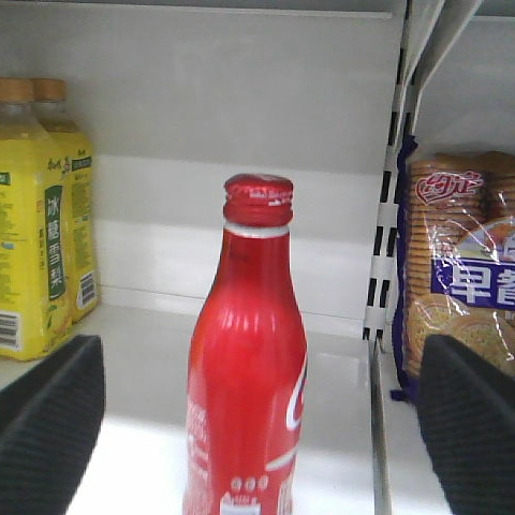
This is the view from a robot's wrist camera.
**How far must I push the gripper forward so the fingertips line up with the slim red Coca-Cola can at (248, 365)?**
It's 83 millimetres.

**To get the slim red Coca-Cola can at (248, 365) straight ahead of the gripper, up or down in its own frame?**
Move down.

